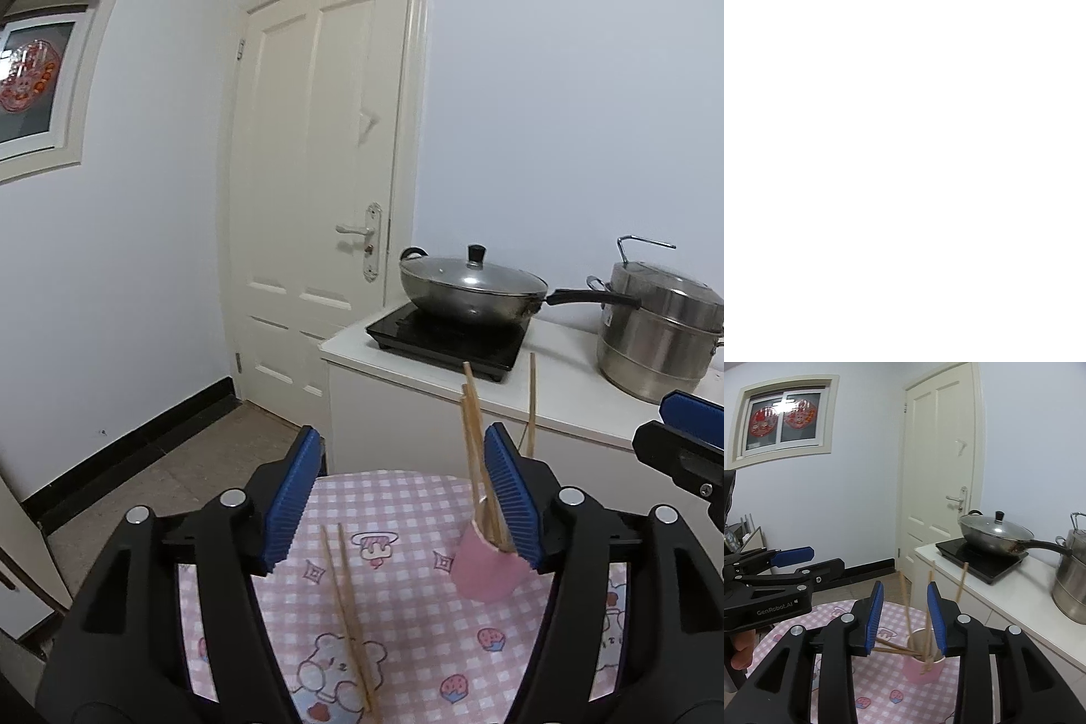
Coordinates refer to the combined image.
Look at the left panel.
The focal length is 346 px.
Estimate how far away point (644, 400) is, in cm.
54.3
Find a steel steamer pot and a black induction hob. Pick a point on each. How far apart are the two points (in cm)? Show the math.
Steel steamer pot: at (662, 329), depth ≈ 48.2 cm
Black induction hob: at (445, 340), depth ≈ 63.3 cm
Offset across the image ≈ 38.1 cm
Depth offset = 63.3 − 48.2 = 15.1 cm
Distance = √(offset across the image² + depth offset²) = √(38.1² + 15.1²) = 41.0 cm
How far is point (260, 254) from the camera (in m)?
1.32
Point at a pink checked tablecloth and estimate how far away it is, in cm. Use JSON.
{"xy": [400, 613], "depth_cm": 26.7}
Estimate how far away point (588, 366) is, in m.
0.67
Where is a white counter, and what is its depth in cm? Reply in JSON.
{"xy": [567, 384], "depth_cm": 58.8}
